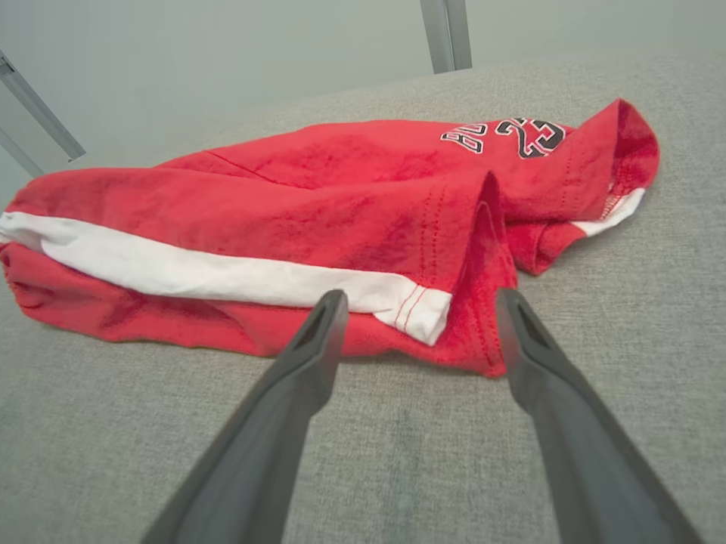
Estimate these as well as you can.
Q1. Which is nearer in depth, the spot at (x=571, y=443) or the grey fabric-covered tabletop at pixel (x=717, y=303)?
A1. The spot at (x=571, y=443)

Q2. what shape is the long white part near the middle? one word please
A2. strip

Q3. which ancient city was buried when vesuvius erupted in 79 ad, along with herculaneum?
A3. pompeii

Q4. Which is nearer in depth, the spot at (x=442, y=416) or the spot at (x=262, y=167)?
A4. The spot at (x=442, y=416)

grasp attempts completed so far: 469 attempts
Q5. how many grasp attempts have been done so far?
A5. 469 attempts

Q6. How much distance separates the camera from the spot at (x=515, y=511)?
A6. 11.3 centimeters

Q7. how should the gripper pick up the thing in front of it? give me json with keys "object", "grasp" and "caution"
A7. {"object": "red garment", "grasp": "pinch a raised fold between the two fingers and lift slowly", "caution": "it's soft and loosely folded, so it may unfold or drag as it's lifted"}

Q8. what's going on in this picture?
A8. a two-fingered gripper is reaching toward a crumpled red garment with white trim and a number printed on it, lying on a grey fabric-like surface.

